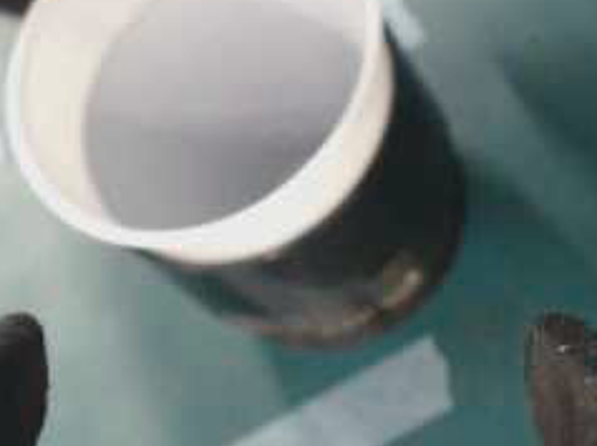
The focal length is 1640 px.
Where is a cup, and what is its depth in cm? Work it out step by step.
Pixel: (215, 114)
Edges: (54, 212), (395, 53)
Size in pixels = sqrt((395 - 54)^2 + (212 - 53)^2) = 376 px
Actual size ≈ 6.9 cm
Distance from the camera = focal length * actual size / size in pixels = 1640 * 6.9 / 376 = 30.1 cm
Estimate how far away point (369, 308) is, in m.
0.35
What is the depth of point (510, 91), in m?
0.38
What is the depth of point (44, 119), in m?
0.32
